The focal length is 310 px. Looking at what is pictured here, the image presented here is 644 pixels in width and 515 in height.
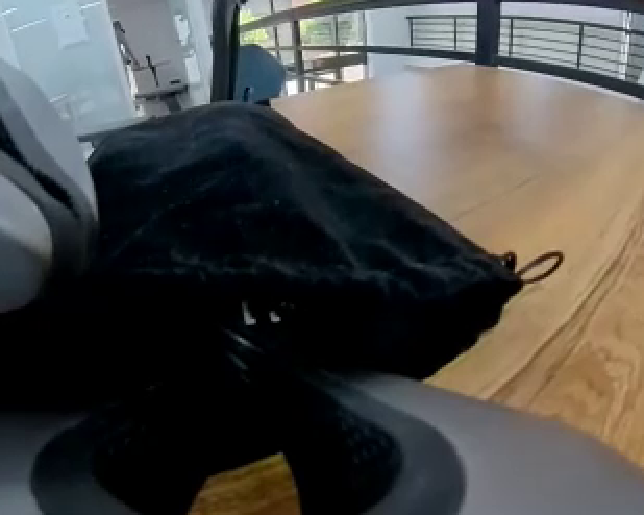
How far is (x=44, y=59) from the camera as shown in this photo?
1.887 meters

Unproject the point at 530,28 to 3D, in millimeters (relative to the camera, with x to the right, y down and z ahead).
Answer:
(3675, -3541, 4026)

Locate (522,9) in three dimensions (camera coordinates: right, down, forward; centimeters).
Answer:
(346.2, -373.9, 381.0)

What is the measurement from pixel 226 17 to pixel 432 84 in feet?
1.816

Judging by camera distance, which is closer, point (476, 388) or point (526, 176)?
point (476, 388)

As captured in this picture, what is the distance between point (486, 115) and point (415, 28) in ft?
22.621

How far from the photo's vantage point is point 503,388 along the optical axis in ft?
0.387

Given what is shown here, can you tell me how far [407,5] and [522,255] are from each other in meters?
1.110

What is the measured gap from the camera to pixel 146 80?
3.601 metres

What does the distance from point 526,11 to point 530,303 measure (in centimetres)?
621.6

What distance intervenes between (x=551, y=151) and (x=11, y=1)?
155.34 inches

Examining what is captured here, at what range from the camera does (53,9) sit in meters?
1.675

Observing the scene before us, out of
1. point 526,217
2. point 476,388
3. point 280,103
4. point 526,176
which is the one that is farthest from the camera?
point 280,103

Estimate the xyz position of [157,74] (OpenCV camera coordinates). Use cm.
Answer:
(-237.0, -266.2, 364.9)

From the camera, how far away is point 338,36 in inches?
206.02

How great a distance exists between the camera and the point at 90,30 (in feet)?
6.524

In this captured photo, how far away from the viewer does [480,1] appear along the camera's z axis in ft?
2.146

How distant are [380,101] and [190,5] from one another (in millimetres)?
3324

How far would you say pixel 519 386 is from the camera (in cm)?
11.7

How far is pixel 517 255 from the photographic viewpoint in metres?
0.173

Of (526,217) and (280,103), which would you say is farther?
(280,103)

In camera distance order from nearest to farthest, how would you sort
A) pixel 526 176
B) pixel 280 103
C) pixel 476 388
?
pixel 476 388 < pixel 526 176 < pixel 280 103

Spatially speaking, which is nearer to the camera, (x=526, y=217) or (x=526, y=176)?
(x=526, y=217)
